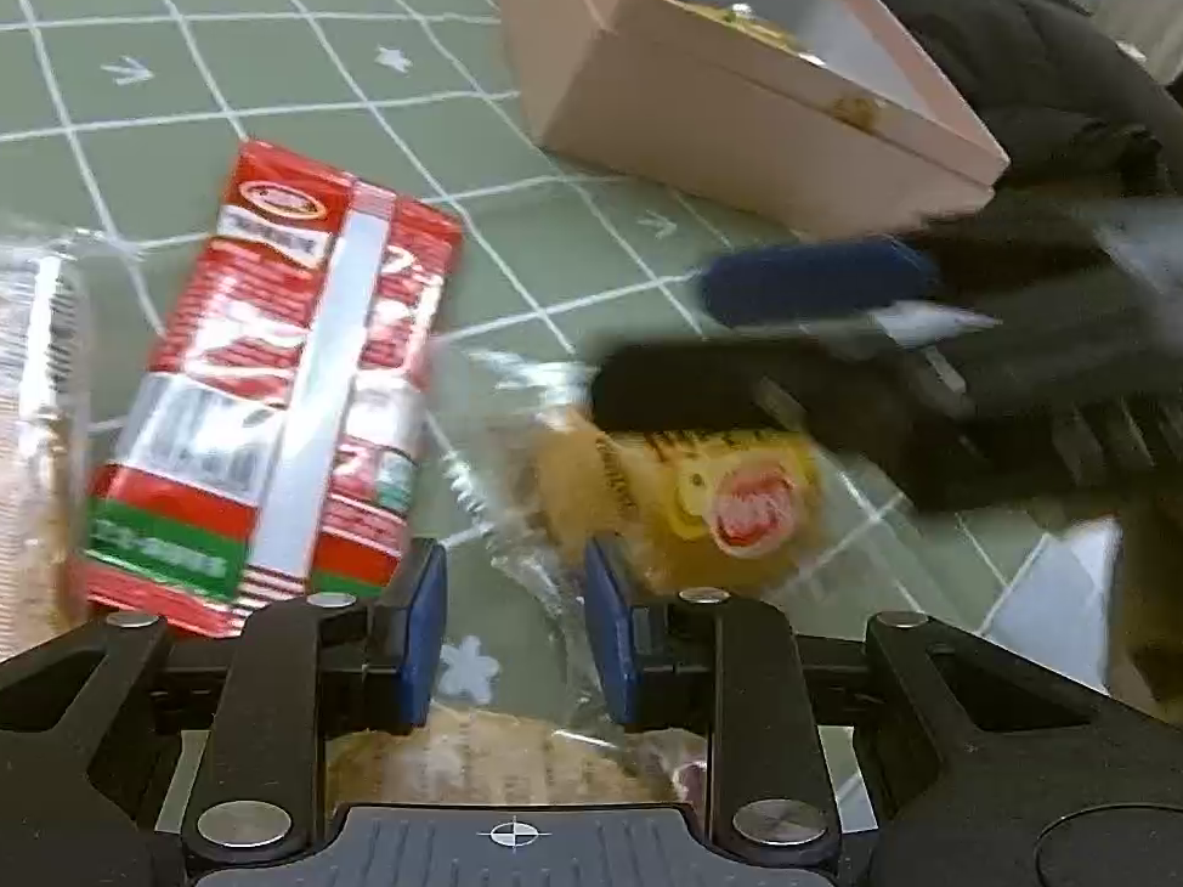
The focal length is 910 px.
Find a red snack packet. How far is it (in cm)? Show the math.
Position in the image: (284, 389)
Endpoints: (150, 364), (417, 460)
Size in the image = sqrt((417 - 150)^2 + (460 - 364)^2) = 284 px
Actual size: about 5.7 cm
Depth = focal length * actual size / size in the image = 910 * 5.7 / 284 = 18.3 cm
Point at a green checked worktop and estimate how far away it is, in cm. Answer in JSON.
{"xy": [218, 24], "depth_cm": 27.0}
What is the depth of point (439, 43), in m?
0.320
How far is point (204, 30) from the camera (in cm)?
26.6
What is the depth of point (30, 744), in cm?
6.4
